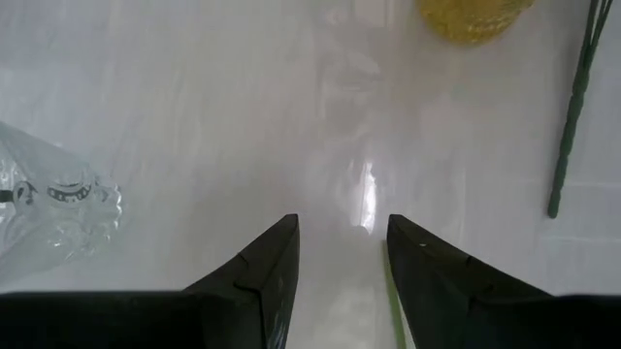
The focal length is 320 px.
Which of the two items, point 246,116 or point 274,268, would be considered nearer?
point 274,268

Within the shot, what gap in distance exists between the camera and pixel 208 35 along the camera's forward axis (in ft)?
0.610

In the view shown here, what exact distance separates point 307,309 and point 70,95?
180 mm

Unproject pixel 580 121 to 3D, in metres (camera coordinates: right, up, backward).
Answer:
(0.160, 0.033, -0.186)

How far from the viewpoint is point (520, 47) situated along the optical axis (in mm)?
191

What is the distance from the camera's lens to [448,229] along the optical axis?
174 mm

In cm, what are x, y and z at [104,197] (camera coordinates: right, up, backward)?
(-11.5, -1.2, -17.0)

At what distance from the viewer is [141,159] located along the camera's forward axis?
17.4 centimetres

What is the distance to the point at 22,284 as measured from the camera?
16.1 centimetres

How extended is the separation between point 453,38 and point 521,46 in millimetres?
46

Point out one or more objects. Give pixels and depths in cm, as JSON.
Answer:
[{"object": "loose green stalk", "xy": [572, 107], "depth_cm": 18.7}, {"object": "yellow vase", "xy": [476, 15], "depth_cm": 15.9}]

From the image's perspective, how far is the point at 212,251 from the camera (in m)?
0.168

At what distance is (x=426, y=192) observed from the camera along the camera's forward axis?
17.7cm

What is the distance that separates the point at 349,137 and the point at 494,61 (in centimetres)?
10.2

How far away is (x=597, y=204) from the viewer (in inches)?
7.04

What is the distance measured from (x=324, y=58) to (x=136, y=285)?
0.164m

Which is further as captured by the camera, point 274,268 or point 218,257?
point 218,257

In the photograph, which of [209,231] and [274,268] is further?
[209,231]
